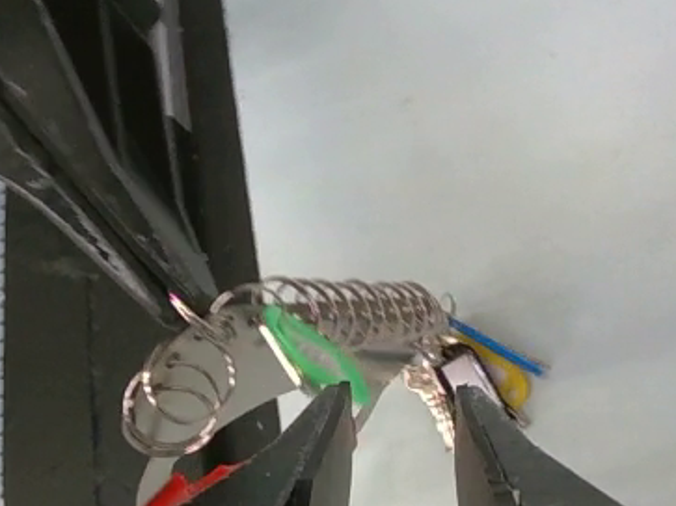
The coiled metal spring at pixel x=352, y=313 left of the gripper? Return a boolean. True
Let me know the depth of the coiled metal spring at pixel x=352, y=313. A rough figure will do. 20 cm
